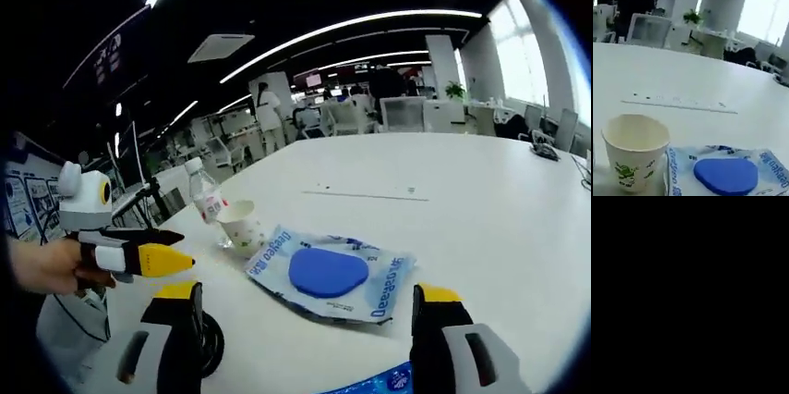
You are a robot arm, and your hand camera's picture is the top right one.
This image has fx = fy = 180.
Would you mind estimating how wide the paper cup located at column 635, row 152 is?

6.7cm, roughly.

How far does the camera sit from the white table located at column 748, row 91?

Depth: 65.3cm.

Which lies at a shorter distance from the camera: the blue-and-white packet located at column 686, row 189 or the paper cup located at column 635, row 152?

The nearer one is the paper cup.

